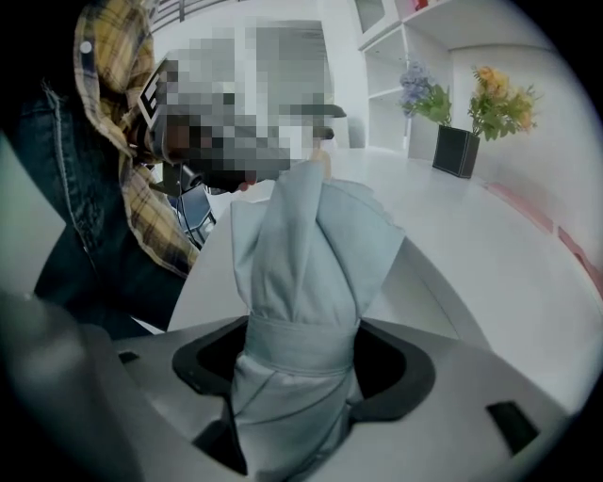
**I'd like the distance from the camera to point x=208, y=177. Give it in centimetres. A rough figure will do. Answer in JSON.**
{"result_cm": 15}

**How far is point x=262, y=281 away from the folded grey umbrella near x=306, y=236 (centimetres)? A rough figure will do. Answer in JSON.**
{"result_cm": 3}

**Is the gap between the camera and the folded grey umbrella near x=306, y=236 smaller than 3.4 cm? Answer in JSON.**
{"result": false}

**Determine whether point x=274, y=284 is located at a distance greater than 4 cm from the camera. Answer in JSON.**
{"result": true}

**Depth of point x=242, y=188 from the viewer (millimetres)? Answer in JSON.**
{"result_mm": 164}

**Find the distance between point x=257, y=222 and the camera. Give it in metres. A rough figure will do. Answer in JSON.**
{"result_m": 0.08}

